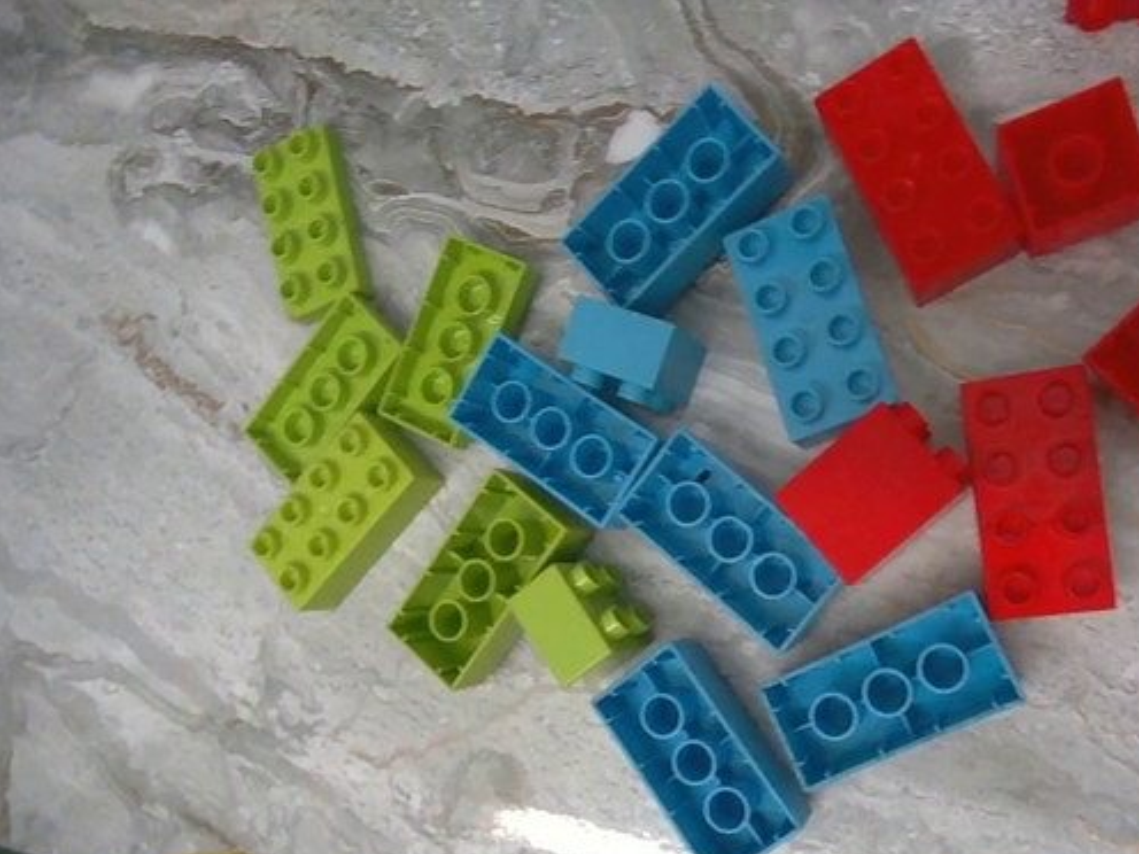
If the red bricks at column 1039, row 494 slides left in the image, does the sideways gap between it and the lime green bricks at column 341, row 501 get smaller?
yes
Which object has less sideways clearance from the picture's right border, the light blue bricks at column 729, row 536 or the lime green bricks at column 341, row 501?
the light blue bricks
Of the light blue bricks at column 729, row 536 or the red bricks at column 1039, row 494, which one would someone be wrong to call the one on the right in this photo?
the light blue bricks
